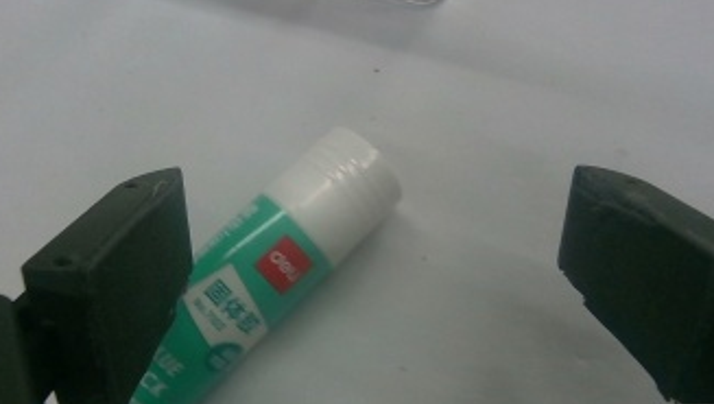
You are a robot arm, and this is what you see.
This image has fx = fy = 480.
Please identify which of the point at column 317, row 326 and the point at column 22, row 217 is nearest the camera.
The point at column 317, row 326
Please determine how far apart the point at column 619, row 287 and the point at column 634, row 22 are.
0.11 m
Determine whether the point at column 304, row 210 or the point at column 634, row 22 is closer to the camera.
The point at column 304, row 210
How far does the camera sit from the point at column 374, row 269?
0.12 m
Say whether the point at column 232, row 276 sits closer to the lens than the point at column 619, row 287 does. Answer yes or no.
No
